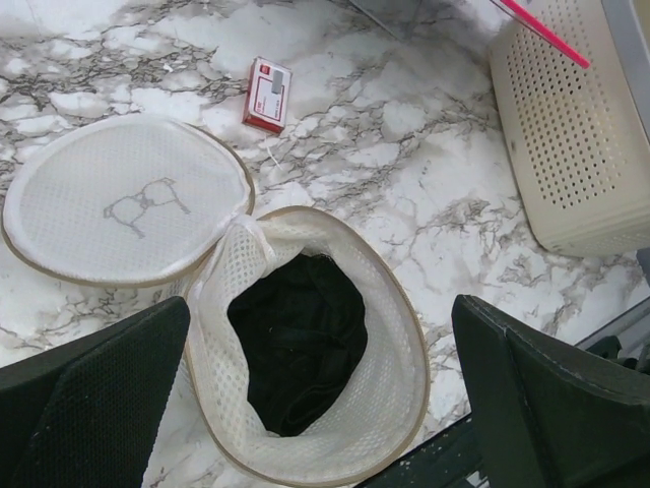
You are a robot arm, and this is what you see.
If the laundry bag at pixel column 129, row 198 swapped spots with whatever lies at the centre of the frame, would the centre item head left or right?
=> Left
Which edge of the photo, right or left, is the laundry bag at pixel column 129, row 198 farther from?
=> Right
